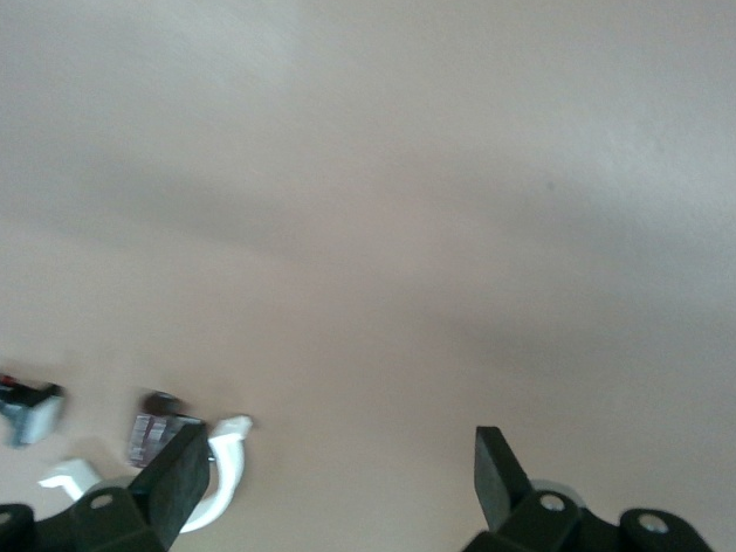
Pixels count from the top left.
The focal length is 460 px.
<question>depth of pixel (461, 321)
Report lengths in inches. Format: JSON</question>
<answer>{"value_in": 13.8}</answer>
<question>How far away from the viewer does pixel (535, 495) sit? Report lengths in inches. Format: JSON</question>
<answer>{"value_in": 4.3}</answer>
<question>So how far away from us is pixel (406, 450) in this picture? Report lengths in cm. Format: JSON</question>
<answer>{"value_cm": 39.5}</answer>
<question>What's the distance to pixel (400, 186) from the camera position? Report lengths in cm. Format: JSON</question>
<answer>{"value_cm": 31.8}</answer>
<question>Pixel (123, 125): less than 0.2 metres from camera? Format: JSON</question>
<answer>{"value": false}</answer>
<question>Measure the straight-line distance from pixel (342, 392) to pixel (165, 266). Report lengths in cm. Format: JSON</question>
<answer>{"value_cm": 17.3}</answer>
